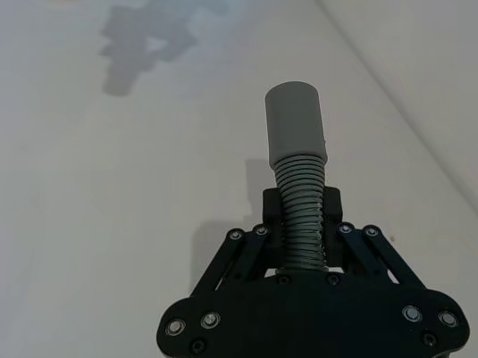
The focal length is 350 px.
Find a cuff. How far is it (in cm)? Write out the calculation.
Pixel: (295, 124)
Edges: (267, 127), (322, 121)
Size in the image = √((322 - 267)² + (127 - 121)²) = 55 px
True size ≈ 2.9 cm
Distance from the camera = focal length × true size / size in the image = 350 × 2.9 / 55 = 18.5 cm
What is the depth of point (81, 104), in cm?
30.2
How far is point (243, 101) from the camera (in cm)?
37.1
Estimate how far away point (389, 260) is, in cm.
14.0
